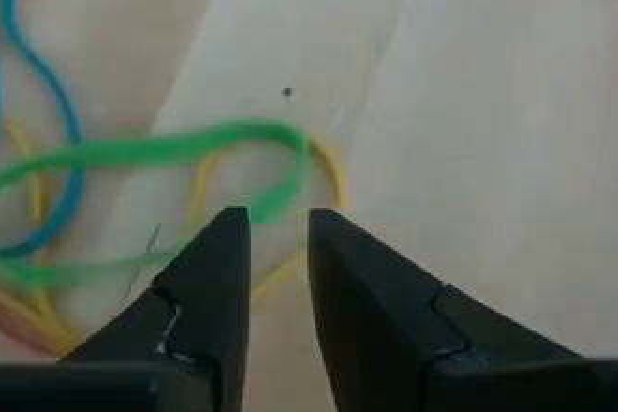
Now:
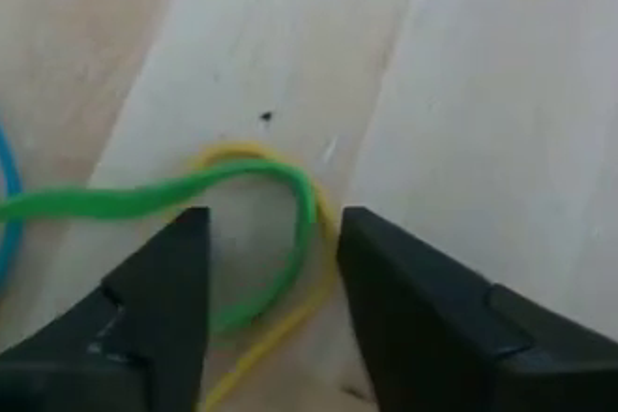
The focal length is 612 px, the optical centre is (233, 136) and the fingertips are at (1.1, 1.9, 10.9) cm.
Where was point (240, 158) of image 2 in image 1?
[265, 129]
